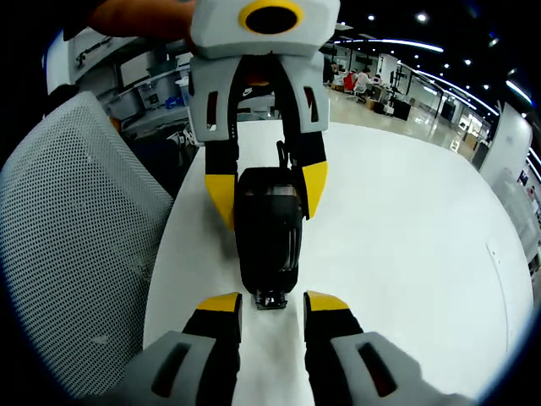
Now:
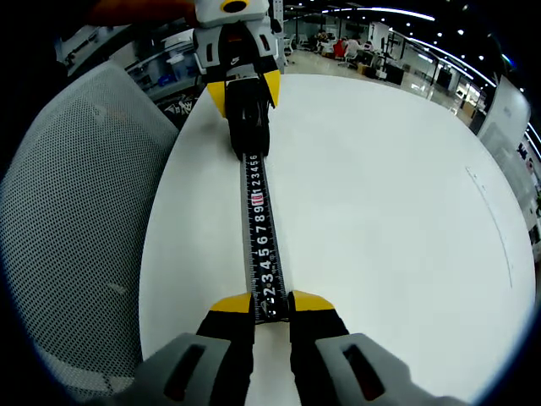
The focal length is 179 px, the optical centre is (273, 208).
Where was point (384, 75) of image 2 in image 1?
[391, 110]
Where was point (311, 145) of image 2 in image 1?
[347, 265]
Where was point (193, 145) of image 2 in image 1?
[189, 240]
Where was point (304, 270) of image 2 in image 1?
out of view
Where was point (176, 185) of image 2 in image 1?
[171, 308]
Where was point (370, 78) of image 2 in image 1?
[378, 113]
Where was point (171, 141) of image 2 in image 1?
[162, 217]
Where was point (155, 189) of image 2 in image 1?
[144, 287]
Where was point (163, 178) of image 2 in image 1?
[153, 289]
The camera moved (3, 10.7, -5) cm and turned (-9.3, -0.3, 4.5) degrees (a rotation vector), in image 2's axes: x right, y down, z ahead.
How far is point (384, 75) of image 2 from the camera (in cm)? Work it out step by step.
Same point in image 1: (391, 110)
Lens distortion: too large to triangulate
Estimated depth ≈ 276.9 cm
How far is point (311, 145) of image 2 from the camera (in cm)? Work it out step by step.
Same point in image 1: (347, 265)
Lens distortion: too large to triangulate
Estimated depth ≈ 22.1 cm
